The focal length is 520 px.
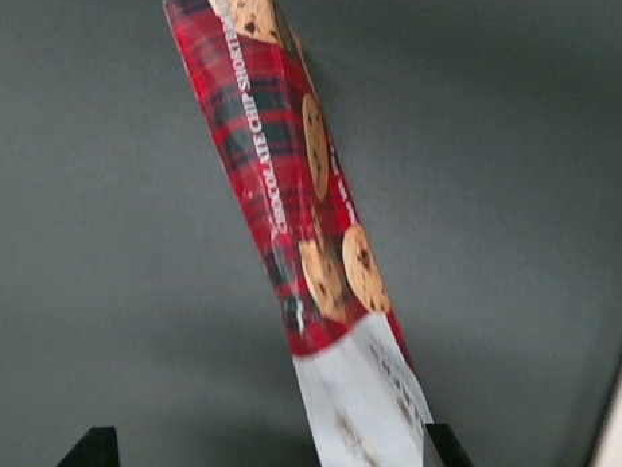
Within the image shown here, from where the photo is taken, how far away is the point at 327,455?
19.4 centimetres

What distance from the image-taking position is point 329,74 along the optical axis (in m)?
0.283

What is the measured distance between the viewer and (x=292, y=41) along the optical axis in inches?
9.13

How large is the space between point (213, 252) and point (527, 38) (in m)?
0.199

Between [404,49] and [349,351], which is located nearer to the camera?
[349,351]

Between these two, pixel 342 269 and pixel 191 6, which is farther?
pixel 342 269

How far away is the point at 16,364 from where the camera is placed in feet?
0.953

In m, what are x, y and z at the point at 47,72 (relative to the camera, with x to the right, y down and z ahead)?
(-0.148, -0.091, 0.296)

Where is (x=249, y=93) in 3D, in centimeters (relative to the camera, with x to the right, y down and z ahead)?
(-2.2, -5.0, 18.8)

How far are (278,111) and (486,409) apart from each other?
0.188 meters

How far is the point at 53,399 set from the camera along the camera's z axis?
0.944 ft

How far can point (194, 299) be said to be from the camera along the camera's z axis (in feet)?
0.931

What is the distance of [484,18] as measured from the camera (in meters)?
0.278

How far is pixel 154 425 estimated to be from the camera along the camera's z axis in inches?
11.12

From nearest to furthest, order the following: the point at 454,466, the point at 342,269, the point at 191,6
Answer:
the point at 454,466 → the point at 191,6 → the point at 342,269

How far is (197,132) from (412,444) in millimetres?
193

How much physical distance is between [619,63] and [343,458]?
0.238 m
